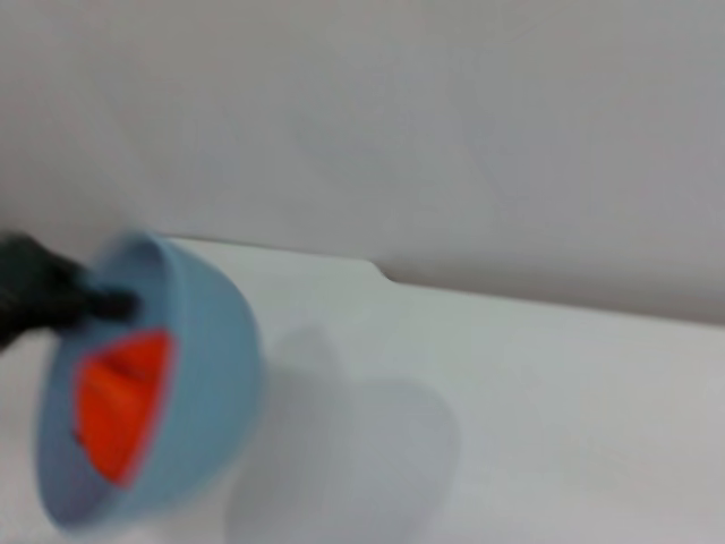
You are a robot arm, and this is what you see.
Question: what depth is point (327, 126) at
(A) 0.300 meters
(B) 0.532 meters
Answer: B

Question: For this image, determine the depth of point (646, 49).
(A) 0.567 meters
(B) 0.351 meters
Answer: B

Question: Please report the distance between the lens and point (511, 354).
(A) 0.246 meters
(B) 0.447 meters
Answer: B

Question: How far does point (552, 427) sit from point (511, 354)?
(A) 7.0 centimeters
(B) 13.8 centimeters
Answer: A

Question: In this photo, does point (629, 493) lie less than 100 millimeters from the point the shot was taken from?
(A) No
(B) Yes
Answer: A

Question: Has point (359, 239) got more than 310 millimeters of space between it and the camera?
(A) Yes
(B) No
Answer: A

